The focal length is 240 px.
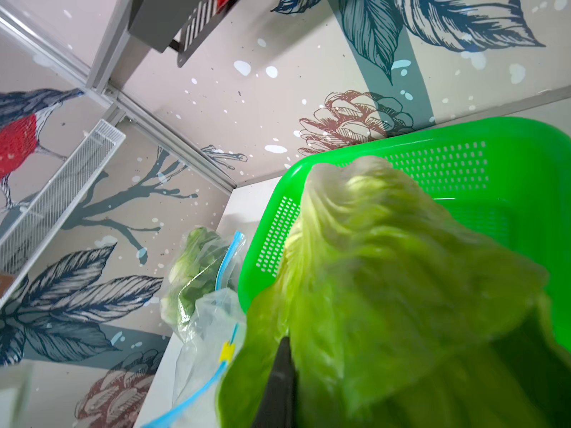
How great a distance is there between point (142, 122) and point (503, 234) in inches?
31.02

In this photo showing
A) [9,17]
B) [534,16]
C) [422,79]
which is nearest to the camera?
[534,16]

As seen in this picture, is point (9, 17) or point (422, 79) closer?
point (422, 79)

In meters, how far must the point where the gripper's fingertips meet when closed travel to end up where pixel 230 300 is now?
0.383

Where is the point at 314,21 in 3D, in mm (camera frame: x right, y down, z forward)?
(47, -284, 376)

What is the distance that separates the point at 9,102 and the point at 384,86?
741 mm

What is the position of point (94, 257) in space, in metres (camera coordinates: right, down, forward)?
(-0.453, 0.095, 0.592)

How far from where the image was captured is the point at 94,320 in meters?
0.584

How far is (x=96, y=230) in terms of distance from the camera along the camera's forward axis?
600mm

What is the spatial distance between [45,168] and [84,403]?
0.492 m

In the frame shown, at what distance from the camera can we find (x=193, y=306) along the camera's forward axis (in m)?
0.465

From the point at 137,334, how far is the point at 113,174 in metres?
0.390

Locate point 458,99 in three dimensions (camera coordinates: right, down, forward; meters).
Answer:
(0.290, -0.179, 0.388)

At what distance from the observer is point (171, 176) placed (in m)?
0.730

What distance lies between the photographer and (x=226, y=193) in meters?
0.855

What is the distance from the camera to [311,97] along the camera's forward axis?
1.599ft

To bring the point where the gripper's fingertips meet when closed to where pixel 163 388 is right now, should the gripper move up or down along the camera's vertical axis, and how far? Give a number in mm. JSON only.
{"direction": "down", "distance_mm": 316}

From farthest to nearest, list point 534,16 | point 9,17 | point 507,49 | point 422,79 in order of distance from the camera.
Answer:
point 9,17, point 422,79, point 507,49, point 534,16

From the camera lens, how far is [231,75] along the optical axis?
1.658 ft

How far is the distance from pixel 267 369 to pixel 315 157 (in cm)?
36.1

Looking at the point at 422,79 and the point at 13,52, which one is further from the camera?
the point at 13,52

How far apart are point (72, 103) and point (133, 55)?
194 millimetres

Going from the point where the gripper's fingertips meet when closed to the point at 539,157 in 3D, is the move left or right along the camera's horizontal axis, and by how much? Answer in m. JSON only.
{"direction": "right", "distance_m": 0.232}

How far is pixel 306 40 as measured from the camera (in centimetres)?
40.3

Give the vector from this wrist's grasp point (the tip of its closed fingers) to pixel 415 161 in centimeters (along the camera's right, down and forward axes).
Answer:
(17.2, -11.6, 22.2)

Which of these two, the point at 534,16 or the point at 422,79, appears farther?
the point at 422,79

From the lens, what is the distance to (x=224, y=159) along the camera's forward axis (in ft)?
2.490
